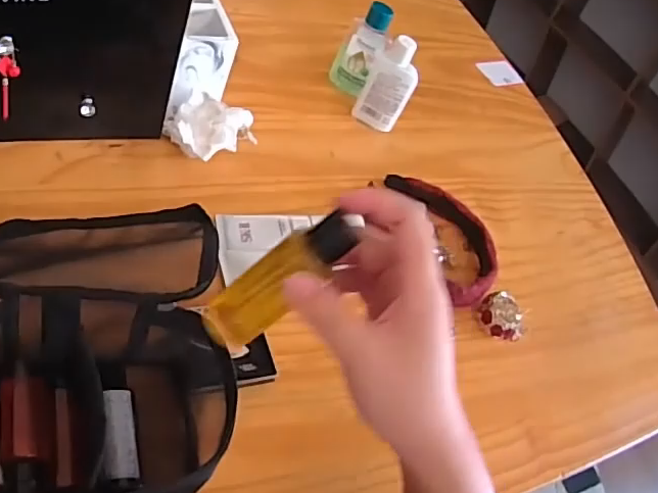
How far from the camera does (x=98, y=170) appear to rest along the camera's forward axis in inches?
21.35

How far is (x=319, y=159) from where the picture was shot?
0.67 m

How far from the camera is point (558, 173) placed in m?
0.86

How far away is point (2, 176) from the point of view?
0.49 m

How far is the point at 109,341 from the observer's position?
39.6cm

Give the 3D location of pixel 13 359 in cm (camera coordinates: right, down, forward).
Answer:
(-20.4, 7.6, 37.1)

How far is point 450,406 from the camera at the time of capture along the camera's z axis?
331 millimetres

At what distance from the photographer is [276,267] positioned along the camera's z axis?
342mm

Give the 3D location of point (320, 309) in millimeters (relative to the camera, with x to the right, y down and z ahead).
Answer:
(-4, 31, 315)

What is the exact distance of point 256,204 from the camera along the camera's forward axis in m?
0.59

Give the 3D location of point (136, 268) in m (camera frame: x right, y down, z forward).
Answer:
(-0.131, 0.015, 0.414)

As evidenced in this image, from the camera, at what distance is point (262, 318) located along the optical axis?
359mm
